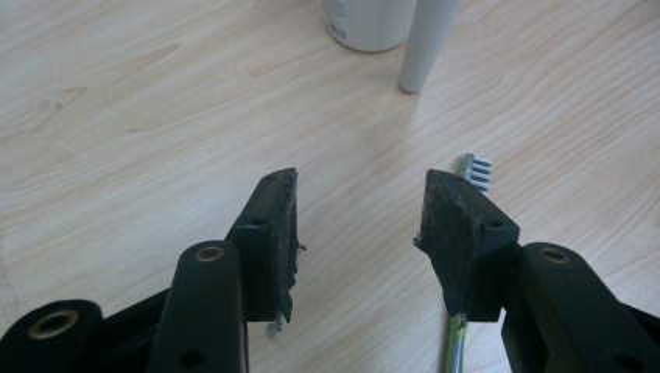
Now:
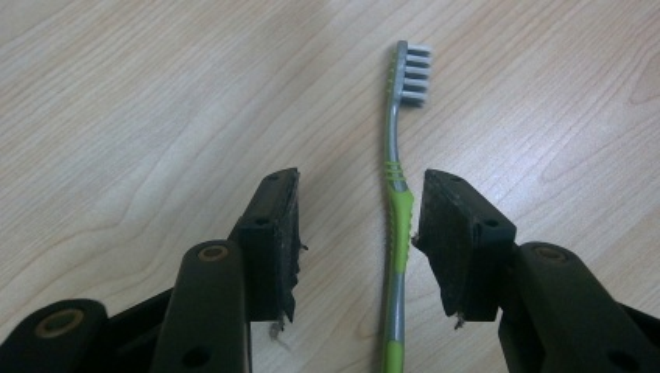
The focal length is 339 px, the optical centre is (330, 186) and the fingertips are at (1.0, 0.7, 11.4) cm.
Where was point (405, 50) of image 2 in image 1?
[472, 160]
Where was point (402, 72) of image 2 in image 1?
[469, 174]
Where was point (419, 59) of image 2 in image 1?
[482, 168]
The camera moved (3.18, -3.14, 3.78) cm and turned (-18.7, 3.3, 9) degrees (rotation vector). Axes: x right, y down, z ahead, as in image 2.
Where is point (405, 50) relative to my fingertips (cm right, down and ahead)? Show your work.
Match in image 1: (472, 160)
Lens distortion: small
With the camera's turn undone = (472, 160) rotated by (18.7, -3.3, -9) degrees = (446, 21)
Disparity in x = 446 − 405 = 41 px
Pixels from centre = 446 − 330 = 116 px
Depth = (focal length × move right − pixels from centre × move ahead) / disparity = (339 × 3.18 − 116 × 3.78) / 41 = (1078.02 − 438.48) / 41 = 639.54 / 41 = 15.6 cm
Right of the camera = (x − centre x) × depth / focal length = (405 − 330) × 15.6 / 339 = 3.5 cm
Down from the camera = (y − centre y) × depth / focal length = (50 − 186) × 15.6 / 339 = -6.3 cm
From the fingertips = (right, down, depth) − fingertips = (3.5, -6.3, 15.6) − (1.0, 0.7, 11.4) = (2.5, -7.0, 4.2) cm
Would the fingertips close on that exact spot? no
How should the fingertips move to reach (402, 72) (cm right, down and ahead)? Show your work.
Match in image 1: (469, 174)
Lens distortion: small
With the camera's turn undone = (469, 174) rotated by (18.7, -3.3, -9) degrees = (444, 38)
Disparity in x = 444 − 402 = 42 px
Pixels from centre = 444 − 330 = 114 px
Depth = (focal length × move right − pixels from centre × move ahead) / disparity = (339 × 3.18 − 114 × 3.78) / 42 = (1078.02 − 430.92) / 42 = 647.1 / 42 = 15.4 cm
Right of the camera = (x − centre x) × depth / focal length = (402 − 330) × 15.4 / 339 = 3.3 cm
Down from the camera = (y − centre y) × depth / focal length = (72 − 186) × 15.4 / 339 = -5.2 cm
From the fingertips = (right, down, depth) − fingertips = (3.3, -5.2, 15.4) − (1.0, 0.7, 11.4) = (2.3, -5.9, 4.0) cm
Would the fingertips close on that exact spot? no
